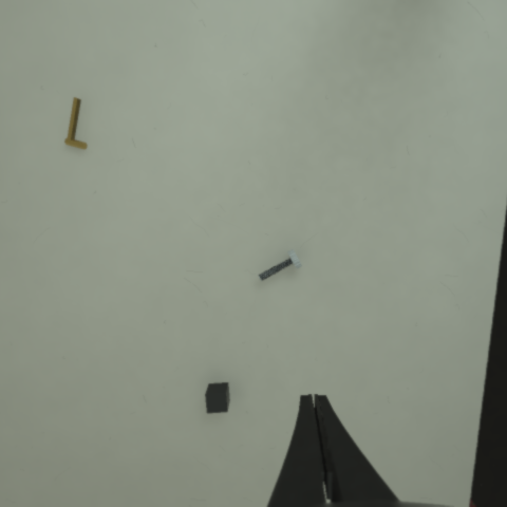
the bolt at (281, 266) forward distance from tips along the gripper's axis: 11.2 in
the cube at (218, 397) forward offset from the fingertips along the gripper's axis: 10.6 in
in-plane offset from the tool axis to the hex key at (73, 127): left 9.9 in, then up 6.0 in
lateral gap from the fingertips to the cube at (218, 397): left 3.6 in
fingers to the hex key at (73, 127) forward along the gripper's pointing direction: 11.3 in
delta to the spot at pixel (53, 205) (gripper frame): left 11.3 in, then up 2.5 in, then forward 11.5 in
